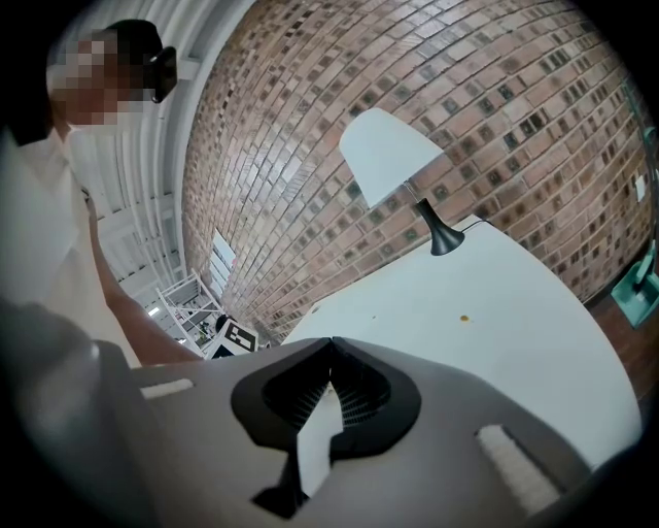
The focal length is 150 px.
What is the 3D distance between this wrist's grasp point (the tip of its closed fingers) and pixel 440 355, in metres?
0.157

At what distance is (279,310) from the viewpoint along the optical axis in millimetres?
1116

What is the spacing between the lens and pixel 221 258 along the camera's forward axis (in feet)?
4.004

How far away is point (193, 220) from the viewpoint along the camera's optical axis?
4.106ft

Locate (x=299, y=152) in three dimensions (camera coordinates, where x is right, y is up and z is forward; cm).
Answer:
(-12.3, 42.2, 51.4)

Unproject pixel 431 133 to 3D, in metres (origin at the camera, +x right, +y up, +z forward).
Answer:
(0.283, 0.362, 0.314)

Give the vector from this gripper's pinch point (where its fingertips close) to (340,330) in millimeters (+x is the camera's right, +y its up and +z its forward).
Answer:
(31, -126, 281)

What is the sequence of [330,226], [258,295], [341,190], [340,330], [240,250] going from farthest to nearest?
[258,295], [240,250], [330,226], [341,190], [340,330]

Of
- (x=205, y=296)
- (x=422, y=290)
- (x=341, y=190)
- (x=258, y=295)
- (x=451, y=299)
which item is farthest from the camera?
(x=205, y=296)

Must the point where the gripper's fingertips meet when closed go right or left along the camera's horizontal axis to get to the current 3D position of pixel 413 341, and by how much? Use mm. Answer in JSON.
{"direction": "right", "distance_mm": 128}

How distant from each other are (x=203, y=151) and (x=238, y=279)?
41.24 inches

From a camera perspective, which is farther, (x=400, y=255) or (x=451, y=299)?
(x=400, y=255)

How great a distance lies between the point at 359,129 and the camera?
0.835 ft

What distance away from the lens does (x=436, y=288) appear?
25.7 centimetres

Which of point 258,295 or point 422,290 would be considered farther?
point 258,295

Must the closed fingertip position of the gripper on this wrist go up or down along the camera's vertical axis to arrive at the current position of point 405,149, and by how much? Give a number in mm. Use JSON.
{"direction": "up", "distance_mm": 257}

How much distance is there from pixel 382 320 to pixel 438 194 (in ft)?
1.288

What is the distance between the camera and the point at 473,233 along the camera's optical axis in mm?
285

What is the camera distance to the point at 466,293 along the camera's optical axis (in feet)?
0.620

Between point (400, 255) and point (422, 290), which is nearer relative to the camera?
point (422, 290)

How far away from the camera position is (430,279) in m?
0.289

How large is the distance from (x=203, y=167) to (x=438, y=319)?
4.817ft

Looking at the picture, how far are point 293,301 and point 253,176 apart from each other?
75.1cm

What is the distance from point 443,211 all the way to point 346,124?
0.412 metres

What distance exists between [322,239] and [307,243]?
0.088 meters

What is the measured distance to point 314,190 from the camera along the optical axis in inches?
22.08

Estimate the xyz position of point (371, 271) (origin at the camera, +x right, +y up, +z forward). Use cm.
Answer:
(16.1, -3.7, 61.1)
